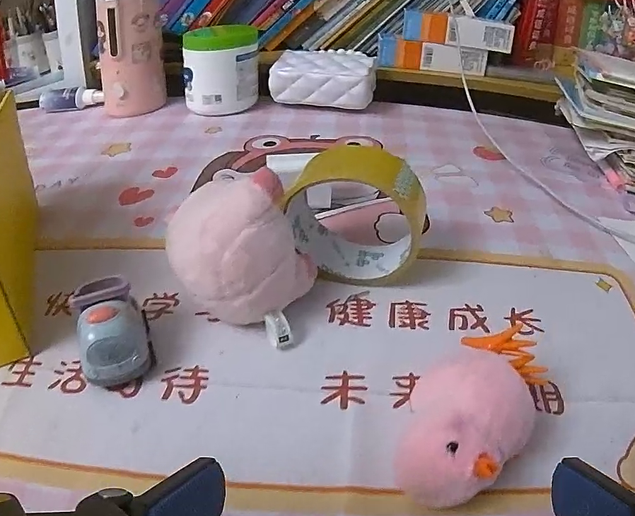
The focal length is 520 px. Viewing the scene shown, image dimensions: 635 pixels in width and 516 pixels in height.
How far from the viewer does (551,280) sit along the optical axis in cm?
35.5

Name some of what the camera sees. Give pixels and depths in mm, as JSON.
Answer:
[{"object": "chick", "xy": [464, 434], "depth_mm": 199}, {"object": "bench", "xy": [546, 201], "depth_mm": 456}]

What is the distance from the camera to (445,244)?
390 millimetres

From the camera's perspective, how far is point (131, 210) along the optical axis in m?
0.435

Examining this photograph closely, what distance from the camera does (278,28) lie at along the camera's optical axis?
2.342 feet

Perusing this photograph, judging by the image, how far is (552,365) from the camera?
28.6 cm

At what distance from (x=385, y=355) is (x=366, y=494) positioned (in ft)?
0.298

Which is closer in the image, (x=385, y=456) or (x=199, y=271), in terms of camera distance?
(x=385, y=456)

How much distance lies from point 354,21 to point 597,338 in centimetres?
55.5

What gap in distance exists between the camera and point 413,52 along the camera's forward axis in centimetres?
65.8

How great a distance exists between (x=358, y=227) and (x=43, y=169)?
0.359 meters

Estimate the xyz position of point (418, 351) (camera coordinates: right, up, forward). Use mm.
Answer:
(58, -54, 297)

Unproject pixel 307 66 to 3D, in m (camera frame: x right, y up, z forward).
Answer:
(-0.017, 0.229, 0.606)

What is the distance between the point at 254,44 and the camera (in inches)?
23.34

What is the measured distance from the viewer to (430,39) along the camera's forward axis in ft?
2.114

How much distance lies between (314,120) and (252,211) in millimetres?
348

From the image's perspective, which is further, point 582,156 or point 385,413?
point 582,156

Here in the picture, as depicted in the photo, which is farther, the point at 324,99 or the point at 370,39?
the point at 370,39
